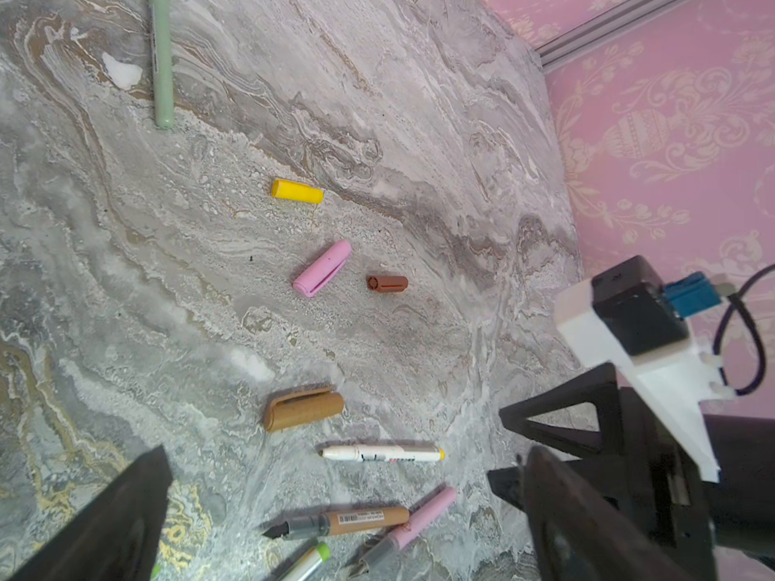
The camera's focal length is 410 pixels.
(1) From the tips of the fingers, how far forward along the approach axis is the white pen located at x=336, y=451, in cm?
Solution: 12.4cm
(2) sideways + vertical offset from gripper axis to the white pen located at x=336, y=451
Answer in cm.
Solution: Left: 0.4cm, then down: 15.7cm
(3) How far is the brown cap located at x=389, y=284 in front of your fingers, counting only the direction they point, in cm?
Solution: 22.6cm
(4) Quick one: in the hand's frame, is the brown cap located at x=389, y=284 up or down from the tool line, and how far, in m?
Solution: Down: 0.099m
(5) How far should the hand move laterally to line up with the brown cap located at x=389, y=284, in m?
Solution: Right: 0.039m
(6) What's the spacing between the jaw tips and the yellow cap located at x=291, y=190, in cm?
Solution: 21.5cm
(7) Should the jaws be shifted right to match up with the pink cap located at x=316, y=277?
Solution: No
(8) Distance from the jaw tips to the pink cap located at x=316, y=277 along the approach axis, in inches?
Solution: 7.3in
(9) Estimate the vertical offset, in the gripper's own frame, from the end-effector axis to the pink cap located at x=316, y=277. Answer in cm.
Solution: Down: 6.6cm
